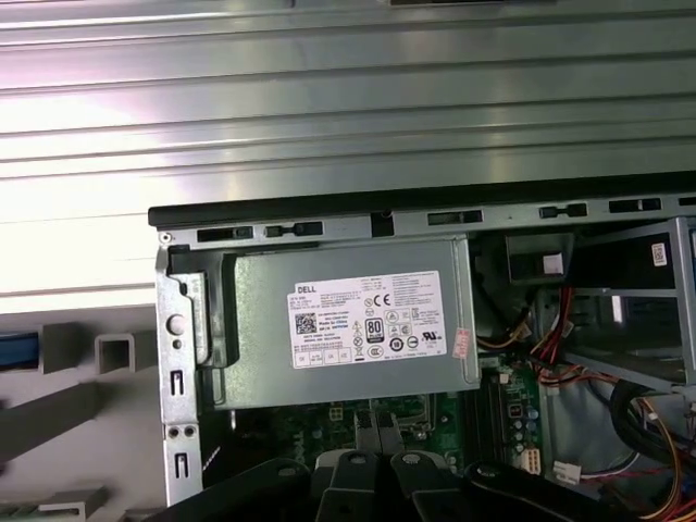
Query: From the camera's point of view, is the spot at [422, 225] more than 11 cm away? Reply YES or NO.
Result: YES
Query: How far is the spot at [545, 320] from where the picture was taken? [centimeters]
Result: 36 cm
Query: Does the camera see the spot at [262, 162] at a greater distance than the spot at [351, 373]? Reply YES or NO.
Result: YES
